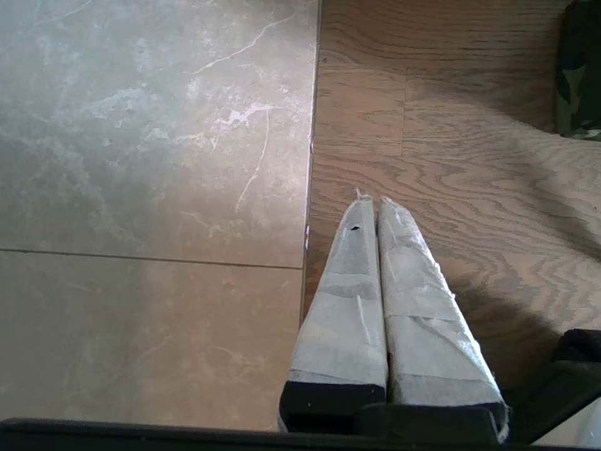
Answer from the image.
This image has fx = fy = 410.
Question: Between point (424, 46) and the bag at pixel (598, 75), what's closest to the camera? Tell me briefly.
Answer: The bag at pixel (598, 75) is in front.

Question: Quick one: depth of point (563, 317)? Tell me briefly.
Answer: The depth is 55.7 centimetres.

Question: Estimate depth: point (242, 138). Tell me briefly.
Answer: I'd say 60.6 centimetres.

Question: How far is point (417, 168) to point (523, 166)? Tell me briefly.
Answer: Estimated: 15.7 centimetres.

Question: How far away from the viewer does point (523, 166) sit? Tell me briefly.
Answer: Around 56.4 centimetres.

